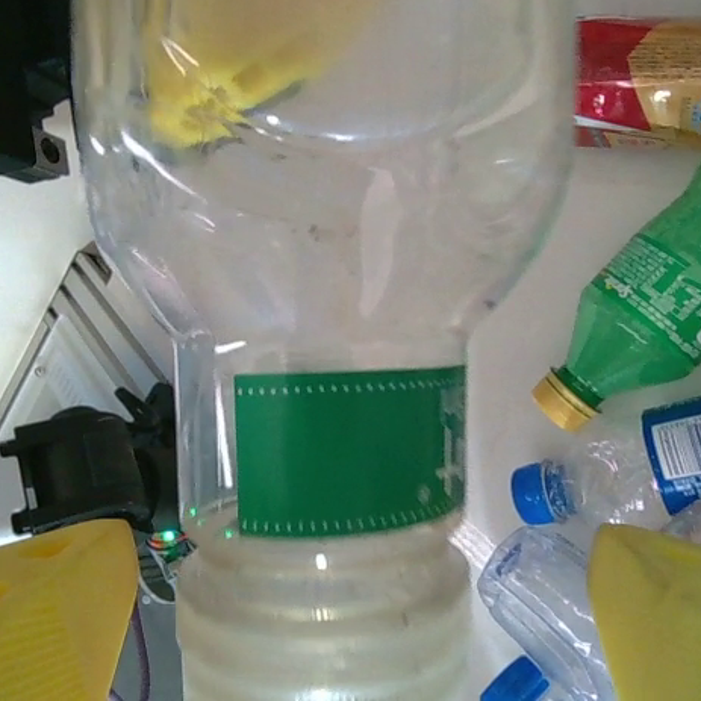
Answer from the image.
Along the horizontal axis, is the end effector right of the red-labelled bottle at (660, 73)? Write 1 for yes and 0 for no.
0
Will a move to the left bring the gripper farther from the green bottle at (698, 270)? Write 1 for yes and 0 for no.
1
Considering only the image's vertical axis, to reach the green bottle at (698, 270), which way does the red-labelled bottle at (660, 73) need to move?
Down.
